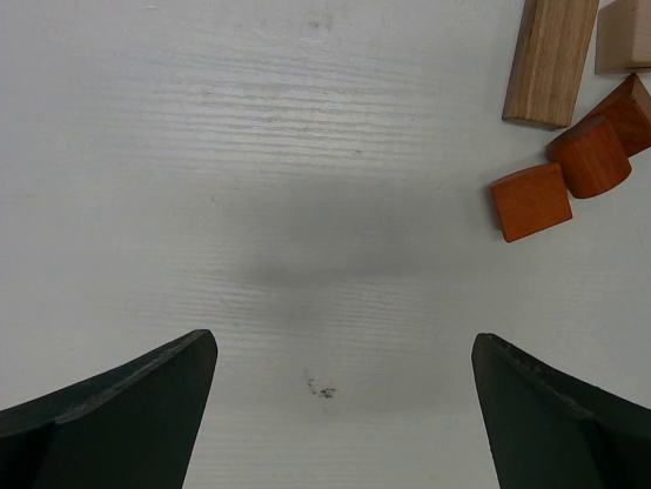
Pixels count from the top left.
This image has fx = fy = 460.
- Which piece, left or right, would the long tan block near x=552, y=60 land in if the picture were sliced top to bottom at a point between the tan cube near x=650, y=33 and the long tan block near x=552, y=60?
(1) left
(2) right
- 1
- Which direction would be a mistaken instruction for sliding from the long tan block near x=552, y=60 over to the tan cube near x=650, y=33 in this image, left or right?
(1) right
(2) left
- 2
